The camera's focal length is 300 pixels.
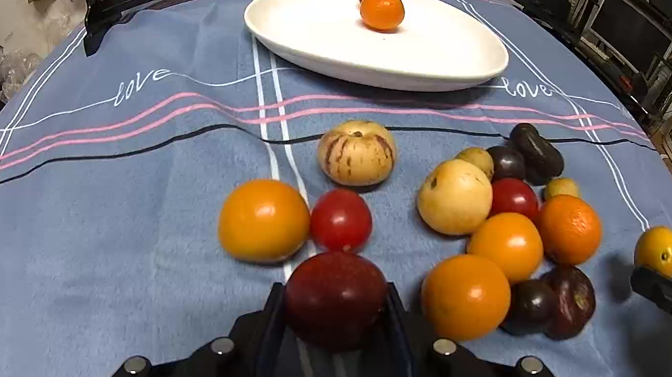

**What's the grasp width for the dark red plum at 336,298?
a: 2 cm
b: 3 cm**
b

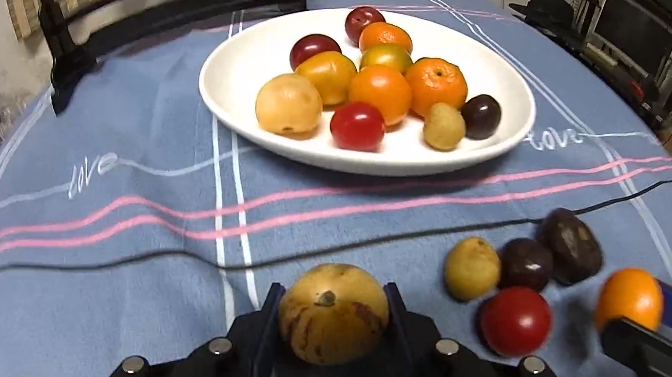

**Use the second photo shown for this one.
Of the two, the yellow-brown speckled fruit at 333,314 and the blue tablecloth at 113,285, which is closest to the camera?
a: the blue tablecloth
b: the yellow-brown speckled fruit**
b

